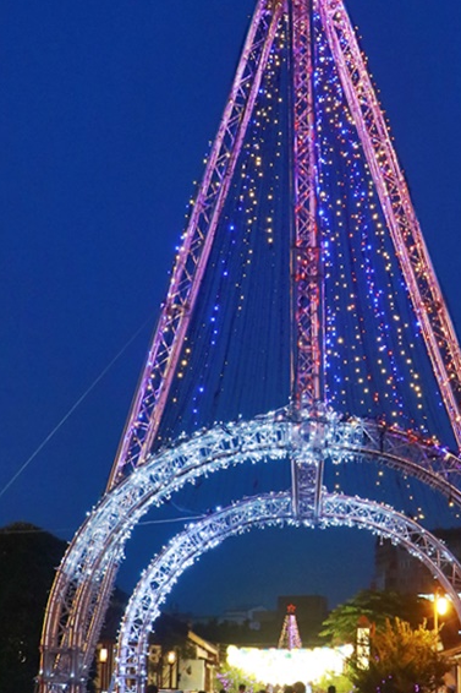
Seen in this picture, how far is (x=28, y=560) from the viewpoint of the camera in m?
16.7

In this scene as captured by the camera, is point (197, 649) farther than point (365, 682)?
Yes

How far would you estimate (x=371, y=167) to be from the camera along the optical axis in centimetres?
1202

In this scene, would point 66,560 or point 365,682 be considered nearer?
point 66,560

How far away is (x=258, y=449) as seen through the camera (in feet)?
36.3

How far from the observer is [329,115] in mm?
12665

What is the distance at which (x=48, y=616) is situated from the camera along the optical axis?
1014 centimetres

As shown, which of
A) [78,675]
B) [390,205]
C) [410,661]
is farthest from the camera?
[410,661]

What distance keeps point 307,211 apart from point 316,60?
2034mm

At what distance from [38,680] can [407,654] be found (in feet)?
88.3

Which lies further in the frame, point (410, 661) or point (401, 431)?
point (410, 661)

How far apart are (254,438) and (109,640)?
81.3 ft

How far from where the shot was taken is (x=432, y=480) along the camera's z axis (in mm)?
10413

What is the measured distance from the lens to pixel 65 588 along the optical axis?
1019 cm

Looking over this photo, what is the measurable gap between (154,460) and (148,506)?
0.60 meters

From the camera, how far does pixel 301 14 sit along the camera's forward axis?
39.5 feet

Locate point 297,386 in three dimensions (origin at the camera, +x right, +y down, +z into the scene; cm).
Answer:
(62, 37, 1091)

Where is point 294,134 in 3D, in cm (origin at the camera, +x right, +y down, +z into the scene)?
(63, -209, 1175)

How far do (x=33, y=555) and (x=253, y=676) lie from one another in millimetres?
39049

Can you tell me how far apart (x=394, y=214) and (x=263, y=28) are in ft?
8.27

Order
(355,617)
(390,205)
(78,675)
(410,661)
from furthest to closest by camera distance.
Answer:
(355,617) > (410,661) > (390,205) > (78,675)

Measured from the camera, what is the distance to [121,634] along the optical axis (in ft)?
46.0

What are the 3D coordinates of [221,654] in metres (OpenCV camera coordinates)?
(-0.52, 18.23, 69.40)
